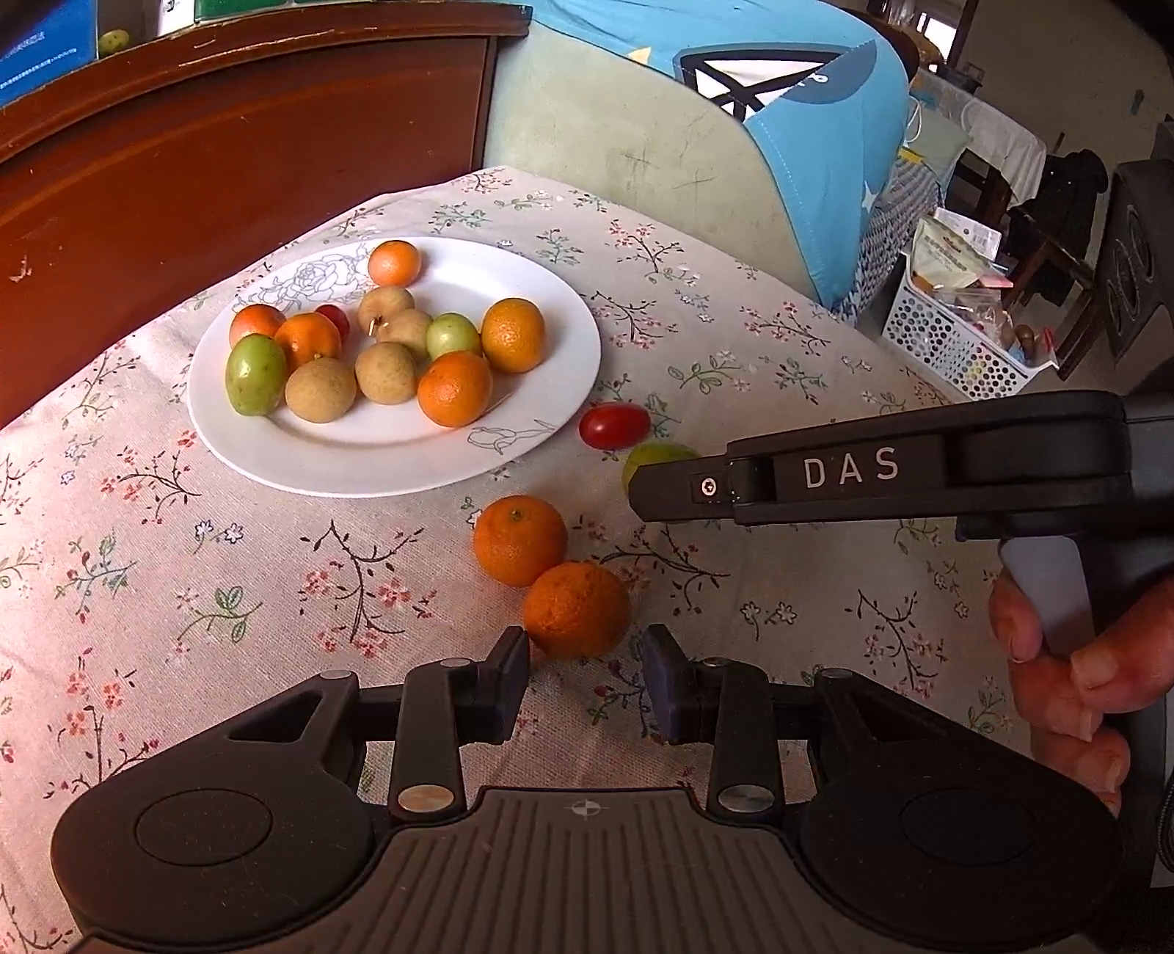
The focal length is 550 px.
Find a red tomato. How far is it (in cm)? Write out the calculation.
Location: (609, 425)
Edge pixels: (579, 426), (650, 426)
Size in the image = 650 - 579 = 71 px
Physical size ~ 3.1 cm
Depth = focal length * physical size / size in the image = 550 * 3.1 / 71 = 24.0 cm
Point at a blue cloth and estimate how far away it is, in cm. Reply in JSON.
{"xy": [829, 137], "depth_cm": 26.6}
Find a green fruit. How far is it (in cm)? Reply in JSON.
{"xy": [254, 372], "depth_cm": 18.3}
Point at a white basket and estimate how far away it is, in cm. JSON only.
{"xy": [919, 326], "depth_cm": 101.0}
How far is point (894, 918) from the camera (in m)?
0.04
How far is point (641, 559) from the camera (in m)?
0.20
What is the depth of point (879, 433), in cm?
8.5
